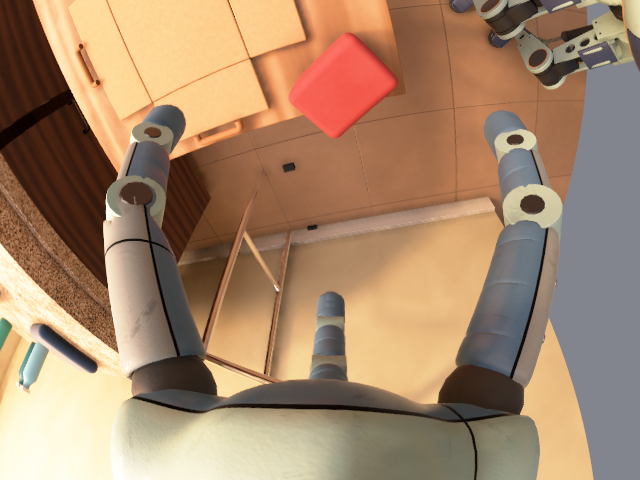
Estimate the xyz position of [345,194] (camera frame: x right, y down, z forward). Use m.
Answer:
(0.117, -0.208, 1.324)

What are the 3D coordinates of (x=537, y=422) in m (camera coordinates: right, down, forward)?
(0.640, 0.537, 0.570)

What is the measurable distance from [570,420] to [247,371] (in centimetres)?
94.4

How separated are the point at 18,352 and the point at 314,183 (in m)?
2.911

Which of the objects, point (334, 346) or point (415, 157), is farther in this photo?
point (415, 157)

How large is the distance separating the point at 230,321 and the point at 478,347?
4.136 feet

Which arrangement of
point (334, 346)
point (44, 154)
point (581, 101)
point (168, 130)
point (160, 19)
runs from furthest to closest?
point (581, 101) > point (44, 154) > point (160, 19) > point (334, 346) > point (168, 130)

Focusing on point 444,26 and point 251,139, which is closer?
point 444,26

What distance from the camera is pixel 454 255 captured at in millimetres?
1117

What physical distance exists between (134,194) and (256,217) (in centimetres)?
140.3

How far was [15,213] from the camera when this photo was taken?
376 millimetres

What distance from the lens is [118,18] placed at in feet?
0.652

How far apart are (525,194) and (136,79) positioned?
0.369 m

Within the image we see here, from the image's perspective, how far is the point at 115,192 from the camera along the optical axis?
6.4cm

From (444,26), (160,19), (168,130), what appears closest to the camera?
(168,130)

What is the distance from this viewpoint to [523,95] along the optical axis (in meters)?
0.906

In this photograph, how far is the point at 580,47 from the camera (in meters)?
0.390

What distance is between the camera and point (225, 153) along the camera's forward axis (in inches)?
47.02

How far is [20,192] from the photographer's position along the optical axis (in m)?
0.378

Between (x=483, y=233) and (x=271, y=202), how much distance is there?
0.989m

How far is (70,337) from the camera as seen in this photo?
0.602 m

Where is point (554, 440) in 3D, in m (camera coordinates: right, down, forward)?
(0.680, 0.582, 0.506)
